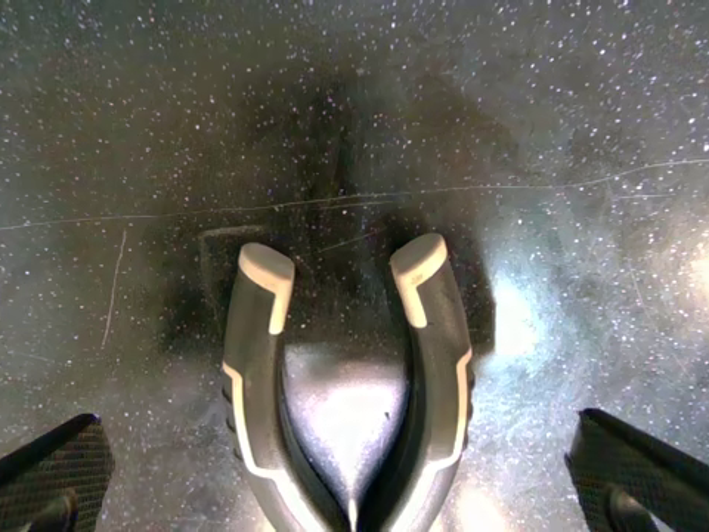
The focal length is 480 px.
Input: left or right of the jaws: the pliers
1) left
2) right
Output: 2)
Input: Distance the end effector must still advance to draw level with the pliers?
Output: 7mm
